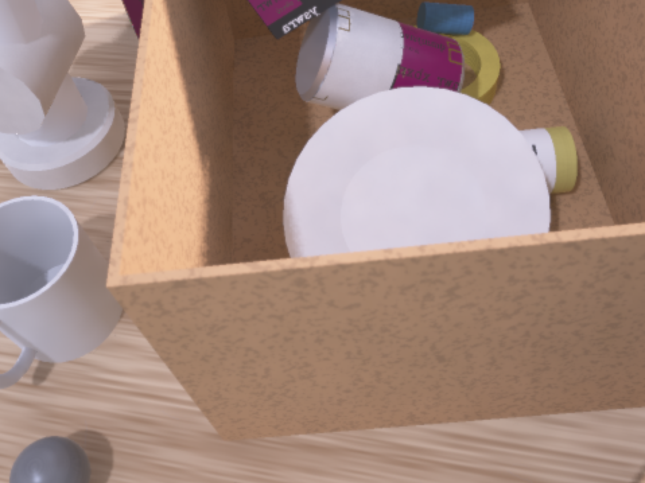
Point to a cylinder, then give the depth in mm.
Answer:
(446, 18), 560 mm

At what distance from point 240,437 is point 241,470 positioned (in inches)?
0.79

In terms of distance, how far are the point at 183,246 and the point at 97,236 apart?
206mm

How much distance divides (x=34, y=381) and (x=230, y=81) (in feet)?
1.005

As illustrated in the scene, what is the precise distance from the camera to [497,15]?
628 mm

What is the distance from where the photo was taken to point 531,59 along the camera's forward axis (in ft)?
1.946

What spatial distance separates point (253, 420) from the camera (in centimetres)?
40.4

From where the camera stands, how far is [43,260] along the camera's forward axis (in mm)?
504

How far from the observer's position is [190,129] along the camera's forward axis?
1.329 ft

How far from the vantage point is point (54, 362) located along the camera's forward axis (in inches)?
18.78

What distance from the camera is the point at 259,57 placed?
2.057 ft

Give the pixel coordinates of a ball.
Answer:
(50,476)

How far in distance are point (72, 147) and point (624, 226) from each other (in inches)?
17.55

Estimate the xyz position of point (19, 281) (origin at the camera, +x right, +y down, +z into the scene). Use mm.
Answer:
(-236, 31, 497)

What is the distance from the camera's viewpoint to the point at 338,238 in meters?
0.465

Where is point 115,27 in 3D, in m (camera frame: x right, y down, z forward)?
(-0.222, -0.228, 0.675)

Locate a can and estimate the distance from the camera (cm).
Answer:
[372,58], 45.2 cm
